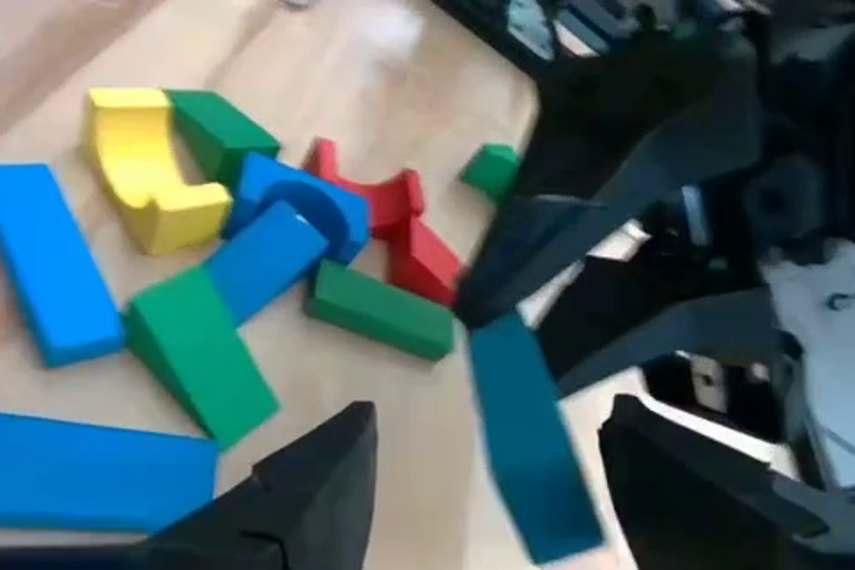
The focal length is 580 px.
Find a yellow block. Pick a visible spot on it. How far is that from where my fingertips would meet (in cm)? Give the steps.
Where the fingertips would meet: at (490, 418), depth ≈ 10.9 cm
Yellow block: at (172, 211), depth ≈ 21.4 cm
Ahead = object depth - fingertip depth = 21.4 - 10.9 = 10.5 cm
Right of the fingertips ≈ -10.9 cm
Down from the fingertips ≈ -5.9 cm
Distance = √(ahead² + right² + down²) = √(10.5² + (-10.9)² + (-5.9)²) = 16.2 cm
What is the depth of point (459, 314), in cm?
13.0
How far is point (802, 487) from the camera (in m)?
0.071
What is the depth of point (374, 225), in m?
0.301
